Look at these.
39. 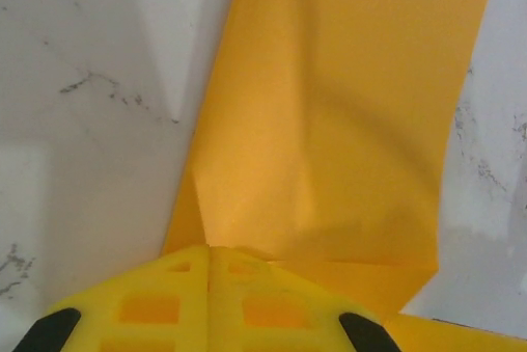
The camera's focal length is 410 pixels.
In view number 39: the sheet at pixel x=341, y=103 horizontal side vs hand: Right
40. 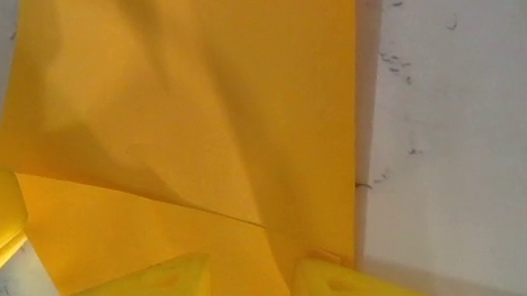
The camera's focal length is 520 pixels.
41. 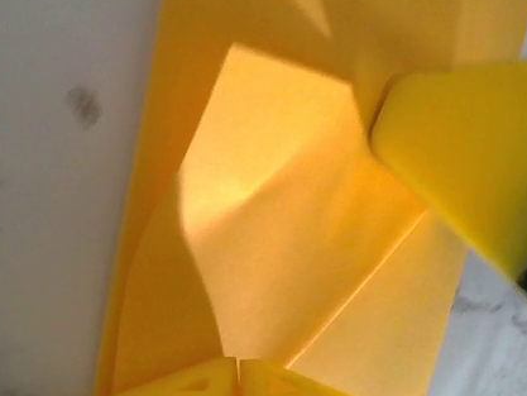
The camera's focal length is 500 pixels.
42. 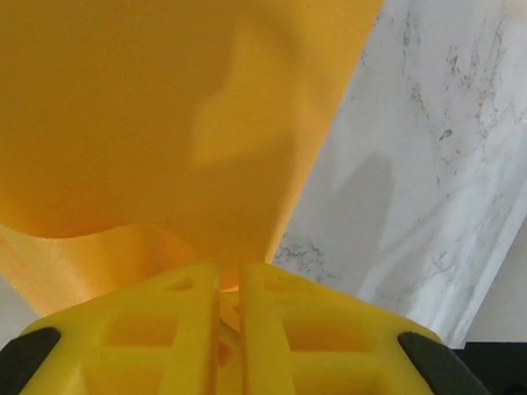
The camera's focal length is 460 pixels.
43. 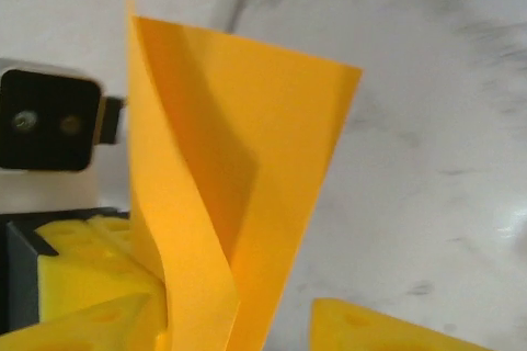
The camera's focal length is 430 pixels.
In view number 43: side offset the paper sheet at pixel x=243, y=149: Right 0.2 cm
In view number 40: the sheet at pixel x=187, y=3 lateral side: Left
